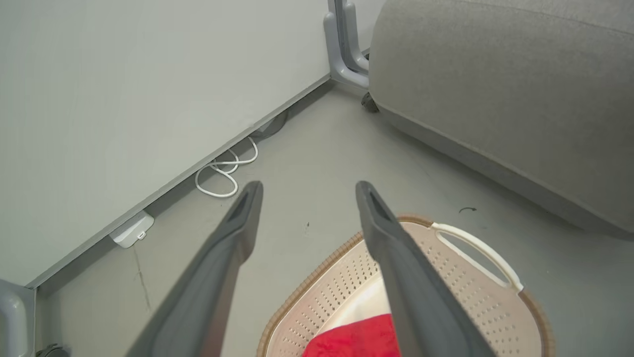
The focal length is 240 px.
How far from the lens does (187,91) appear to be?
20.01 inches

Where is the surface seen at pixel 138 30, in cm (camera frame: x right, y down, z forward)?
(-30.8, -24.3, 40.3)

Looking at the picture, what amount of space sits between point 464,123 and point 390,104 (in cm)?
16.5

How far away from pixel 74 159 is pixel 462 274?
26.76 inches

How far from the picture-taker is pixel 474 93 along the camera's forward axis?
0.369 m

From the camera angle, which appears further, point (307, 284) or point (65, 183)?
point (65, 183)

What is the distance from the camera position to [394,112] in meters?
0.535

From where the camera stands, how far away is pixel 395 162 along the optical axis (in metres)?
0.595

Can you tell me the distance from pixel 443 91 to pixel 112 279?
31.37 inches

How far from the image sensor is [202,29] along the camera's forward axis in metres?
0.468

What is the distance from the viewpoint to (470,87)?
1.206ft

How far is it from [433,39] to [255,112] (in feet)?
1.461

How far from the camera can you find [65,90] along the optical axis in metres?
0.377

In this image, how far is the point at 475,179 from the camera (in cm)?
52.0

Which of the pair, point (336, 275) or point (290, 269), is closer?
point (336, 275)

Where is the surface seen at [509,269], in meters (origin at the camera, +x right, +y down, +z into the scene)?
(0.214, 0.110, 0.260)

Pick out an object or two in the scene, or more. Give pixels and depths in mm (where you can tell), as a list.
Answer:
- basket (446,277)
- red clothing (356,342): 355 mm

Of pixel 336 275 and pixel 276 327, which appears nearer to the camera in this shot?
pixel 276 327
